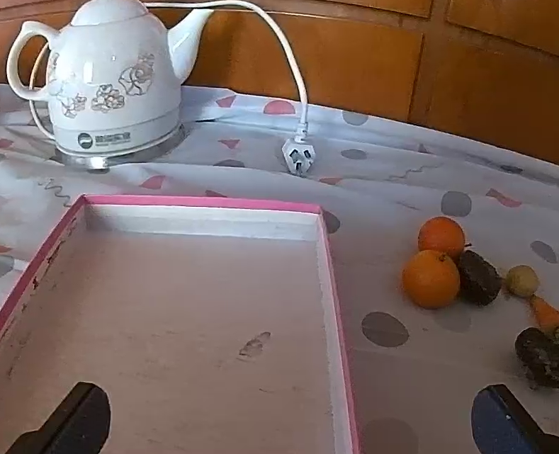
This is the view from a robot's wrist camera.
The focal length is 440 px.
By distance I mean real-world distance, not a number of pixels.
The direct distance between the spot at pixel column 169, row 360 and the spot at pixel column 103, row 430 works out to 5.2 inches.
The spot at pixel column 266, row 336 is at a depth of 9.7 inches.
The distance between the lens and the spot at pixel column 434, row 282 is 10.6 inches.
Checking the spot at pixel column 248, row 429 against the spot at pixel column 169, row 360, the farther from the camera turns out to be the spot at pixel column 169, row 360.
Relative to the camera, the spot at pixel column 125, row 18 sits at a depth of 14.8 inches.
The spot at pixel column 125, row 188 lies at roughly 14.5 inches from the camera.
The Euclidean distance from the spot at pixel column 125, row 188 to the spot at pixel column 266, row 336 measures 8.0 inches.
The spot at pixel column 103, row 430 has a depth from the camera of 3.8 inches.
